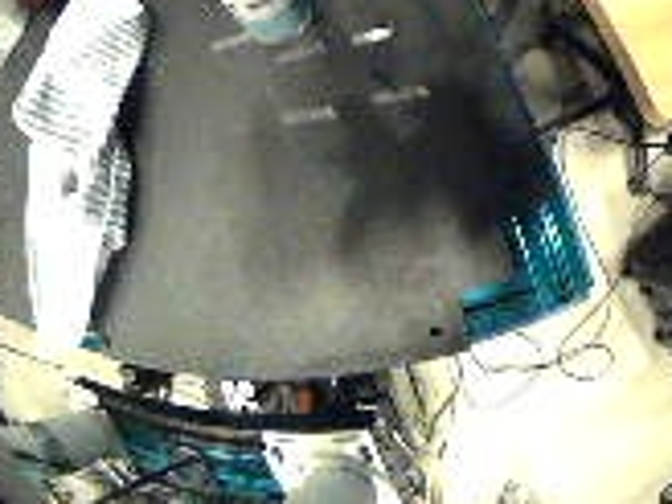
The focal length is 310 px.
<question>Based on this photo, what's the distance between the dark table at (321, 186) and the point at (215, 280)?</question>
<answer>It comes to 13 cm.</answer>
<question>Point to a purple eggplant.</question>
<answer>I don't see the purple eggplant anywhere in the frame.</answer>
